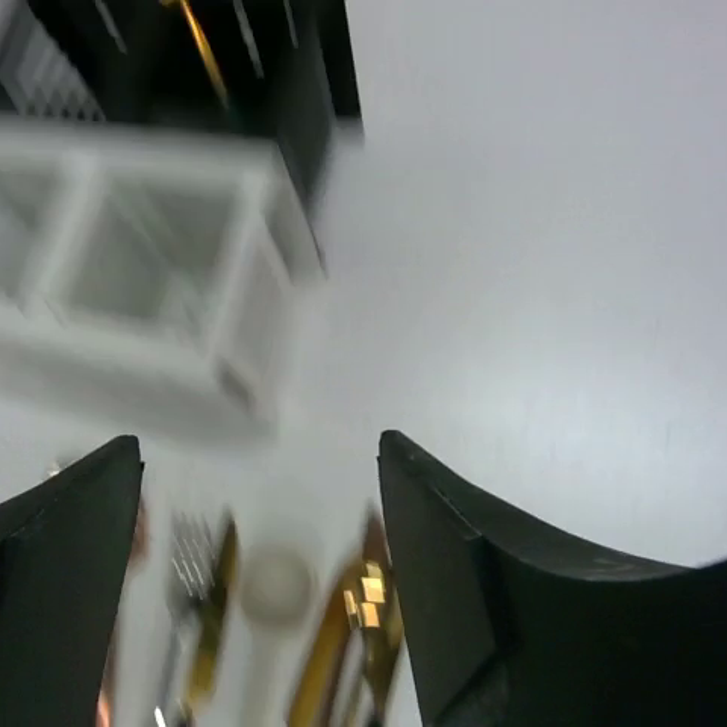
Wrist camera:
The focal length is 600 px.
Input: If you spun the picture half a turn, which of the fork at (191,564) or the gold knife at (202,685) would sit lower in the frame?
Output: the fork
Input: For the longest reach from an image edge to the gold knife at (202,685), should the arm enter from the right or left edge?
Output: right
